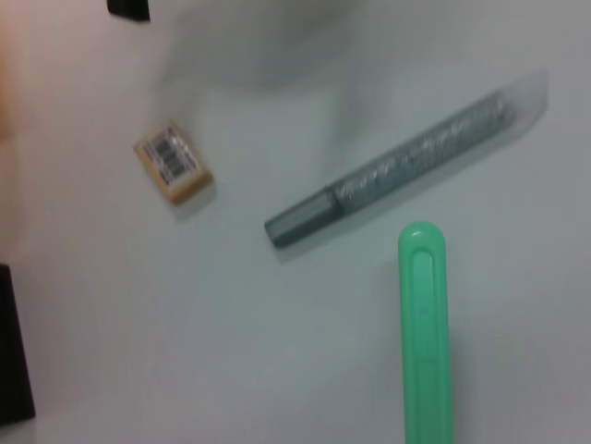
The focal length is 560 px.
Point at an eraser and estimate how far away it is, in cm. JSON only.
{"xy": [167, 153], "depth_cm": 25.6}
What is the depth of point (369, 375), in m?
0.234
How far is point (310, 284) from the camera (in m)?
0.246
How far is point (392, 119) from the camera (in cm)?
25.5
